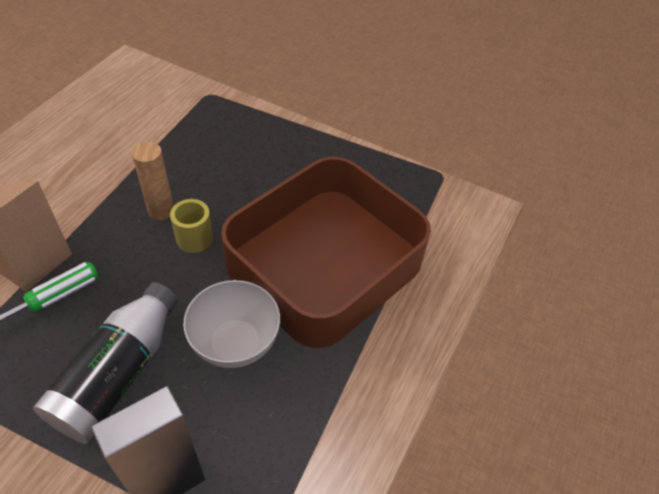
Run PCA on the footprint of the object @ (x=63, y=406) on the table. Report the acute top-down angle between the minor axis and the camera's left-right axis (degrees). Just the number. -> 22
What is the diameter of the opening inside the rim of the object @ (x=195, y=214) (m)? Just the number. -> 0.029
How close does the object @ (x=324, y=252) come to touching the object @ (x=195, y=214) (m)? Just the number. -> 0.024
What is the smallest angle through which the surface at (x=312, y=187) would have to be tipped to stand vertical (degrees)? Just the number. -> 0
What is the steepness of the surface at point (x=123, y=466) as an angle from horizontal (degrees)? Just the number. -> 90
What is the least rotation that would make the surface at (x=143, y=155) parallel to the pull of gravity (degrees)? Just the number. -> 90
